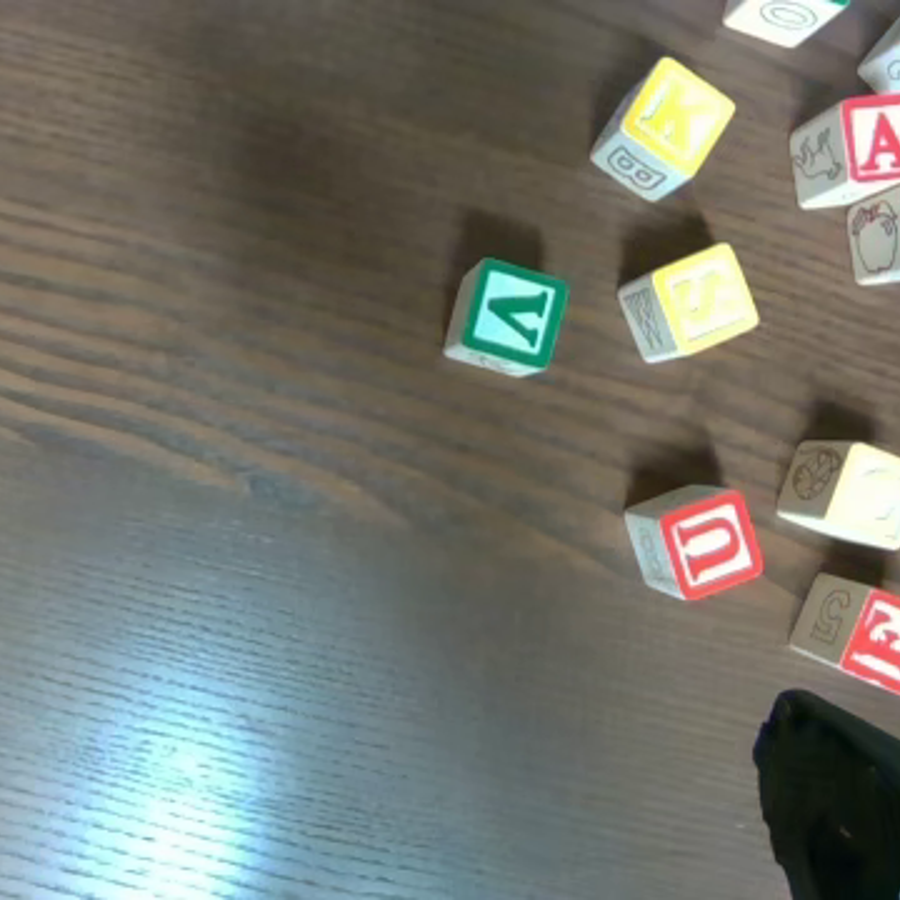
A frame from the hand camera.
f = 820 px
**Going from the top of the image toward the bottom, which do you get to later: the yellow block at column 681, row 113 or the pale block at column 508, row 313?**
The pale block

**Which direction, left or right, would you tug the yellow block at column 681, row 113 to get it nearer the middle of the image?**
Left

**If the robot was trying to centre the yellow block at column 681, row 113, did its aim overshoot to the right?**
No

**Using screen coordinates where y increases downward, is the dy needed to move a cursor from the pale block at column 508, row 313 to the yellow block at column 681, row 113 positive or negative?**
Negative

